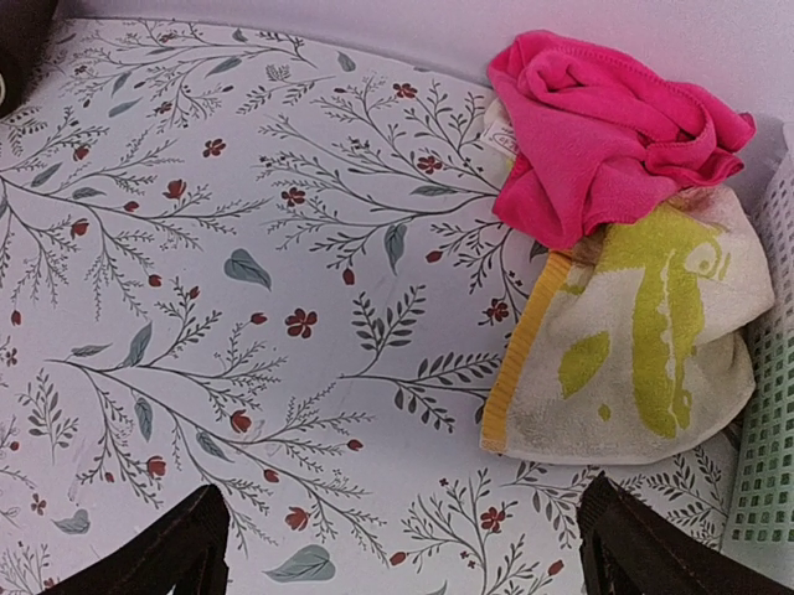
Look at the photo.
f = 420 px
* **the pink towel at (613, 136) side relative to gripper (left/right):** right
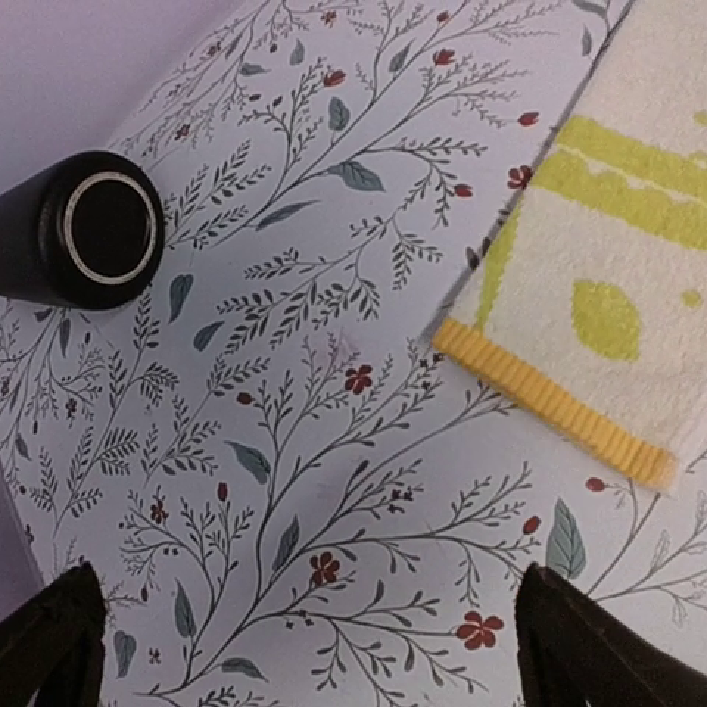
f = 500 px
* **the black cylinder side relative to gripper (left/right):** left
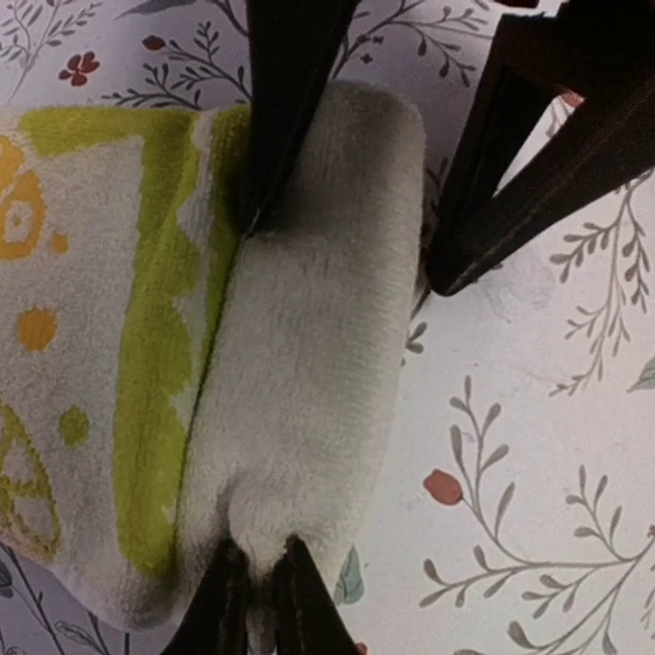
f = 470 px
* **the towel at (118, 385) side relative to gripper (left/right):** left
